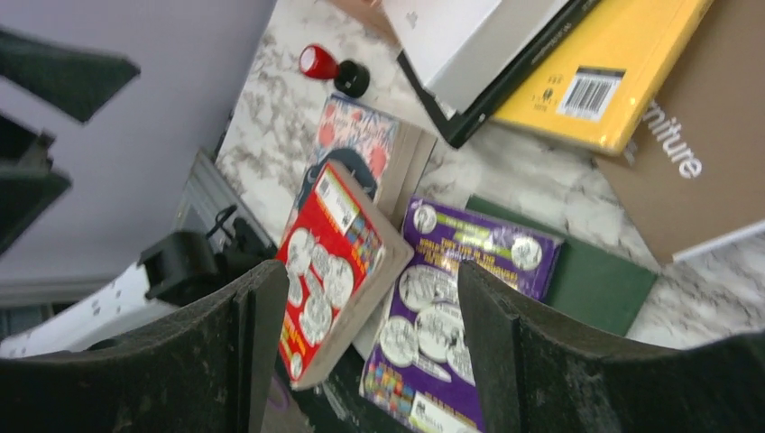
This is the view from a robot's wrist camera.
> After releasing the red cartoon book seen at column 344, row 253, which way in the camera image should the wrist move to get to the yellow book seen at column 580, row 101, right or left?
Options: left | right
right
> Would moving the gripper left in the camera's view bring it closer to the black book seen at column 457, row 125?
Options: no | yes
no
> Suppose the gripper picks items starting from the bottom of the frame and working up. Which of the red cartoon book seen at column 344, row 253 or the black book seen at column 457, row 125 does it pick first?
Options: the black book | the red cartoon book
the red cartoon book
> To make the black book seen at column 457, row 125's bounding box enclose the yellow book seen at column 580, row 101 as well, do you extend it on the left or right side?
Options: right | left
right
